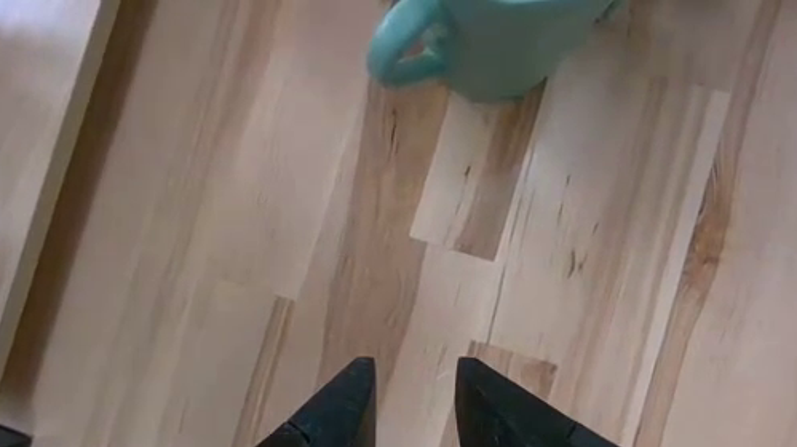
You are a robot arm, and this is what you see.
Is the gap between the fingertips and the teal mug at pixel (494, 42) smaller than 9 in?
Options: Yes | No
Yes
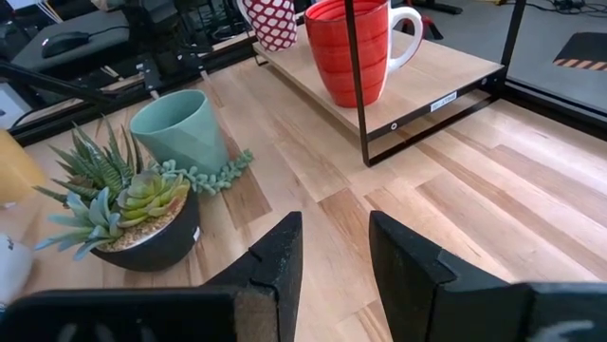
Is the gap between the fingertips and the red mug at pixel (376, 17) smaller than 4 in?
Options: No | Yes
No
